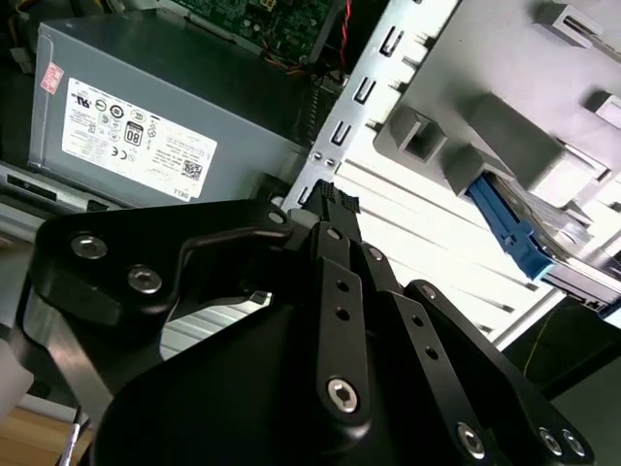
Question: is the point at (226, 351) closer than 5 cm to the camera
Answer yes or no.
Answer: no

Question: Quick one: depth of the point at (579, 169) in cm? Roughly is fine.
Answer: 21

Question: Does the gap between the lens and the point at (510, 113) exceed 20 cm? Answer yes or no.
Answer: yes

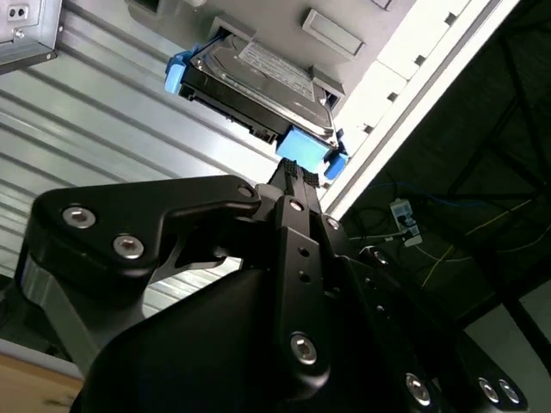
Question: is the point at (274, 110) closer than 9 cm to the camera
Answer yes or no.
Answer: no

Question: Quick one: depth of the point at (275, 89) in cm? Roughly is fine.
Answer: 22

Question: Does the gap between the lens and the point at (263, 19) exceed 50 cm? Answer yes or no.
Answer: no

